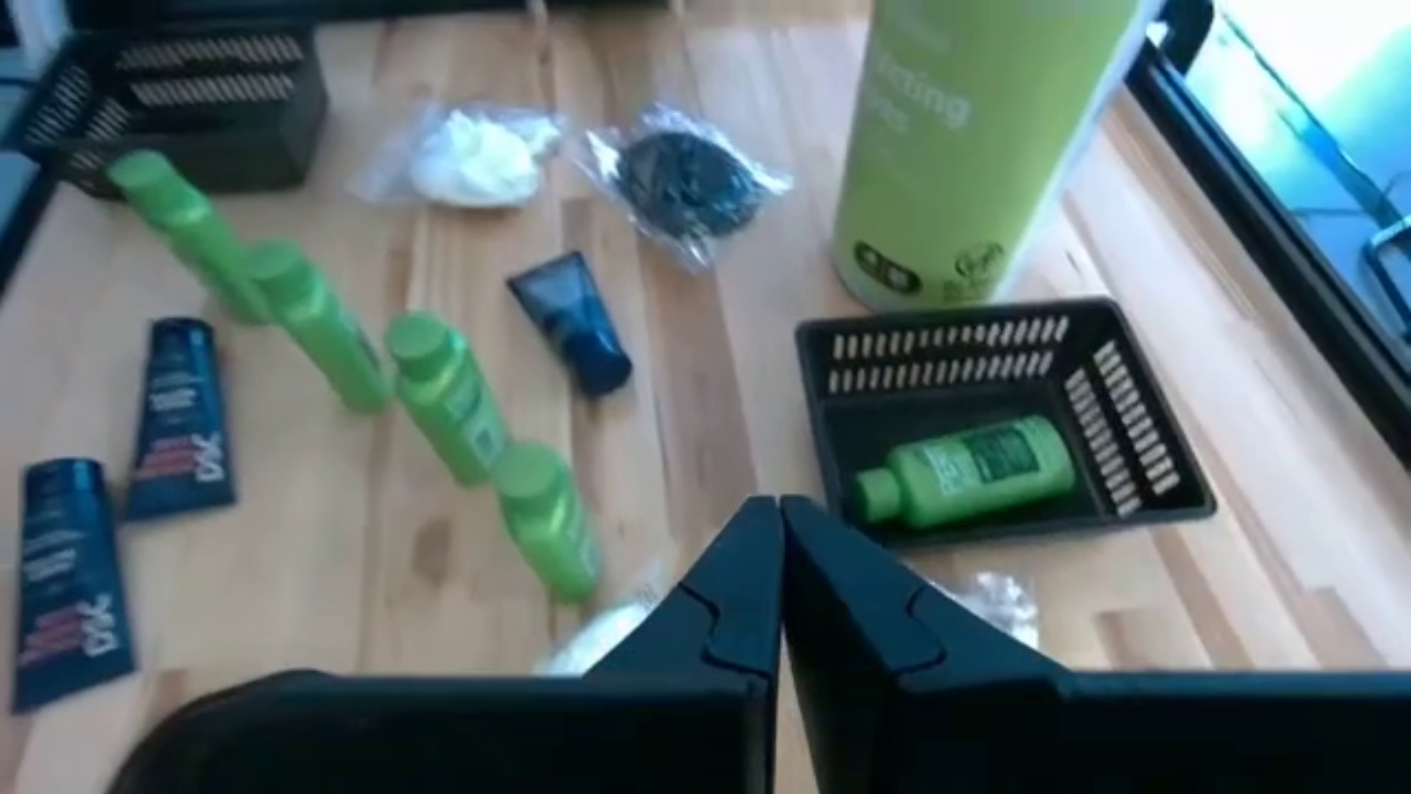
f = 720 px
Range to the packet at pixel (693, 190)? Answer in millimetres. 437
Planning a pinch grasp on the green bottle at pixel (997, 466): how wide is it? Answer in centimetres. 3.6
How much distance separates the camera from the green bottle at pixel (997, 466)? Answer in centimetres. 31.5
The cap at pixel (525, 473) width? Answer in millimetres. 23
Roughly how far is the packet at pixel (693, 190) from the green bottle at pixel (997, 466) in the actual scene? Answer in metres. 0.243
